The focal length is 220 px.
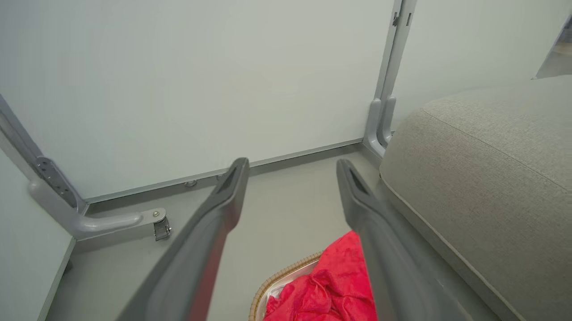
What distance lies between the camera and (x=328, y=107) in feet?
2.332

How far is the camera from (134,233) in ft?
1.968

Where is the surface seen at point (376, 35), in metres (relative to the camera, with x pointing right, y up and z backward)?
(0.262, 0.347, -0.633)

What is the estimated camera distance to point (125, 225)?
531mm

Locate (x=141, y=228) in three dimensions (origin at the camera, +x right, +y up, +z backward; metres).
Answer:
(-0.415, -0.214, -0.611)

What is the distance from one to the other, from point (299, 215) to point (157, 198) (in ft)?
1.535

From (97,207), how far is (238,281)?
53.6cm

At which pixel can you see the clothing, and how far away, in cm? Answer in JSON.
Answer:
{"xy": [333, 285], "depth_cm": 36.9}

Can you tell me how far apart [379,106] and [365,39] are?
0.241m

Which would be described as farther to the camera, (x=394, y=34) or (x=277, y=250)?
(x=394, y=34)

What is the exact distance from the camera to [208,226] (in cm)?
6.9

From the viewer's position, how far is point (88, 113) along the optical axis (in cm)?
48.4

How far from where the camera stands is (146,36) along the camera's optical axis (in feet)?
1.470

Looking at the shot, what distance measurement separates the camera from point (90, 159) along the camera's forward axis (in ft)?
1.776

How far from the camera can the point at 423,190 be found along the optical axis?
475 mm

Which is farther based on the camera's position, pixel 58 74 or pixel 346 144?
pixel 346 144

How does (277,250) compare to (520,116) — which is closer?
(520,116)

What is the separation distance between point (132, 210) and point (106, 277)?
20.6cm
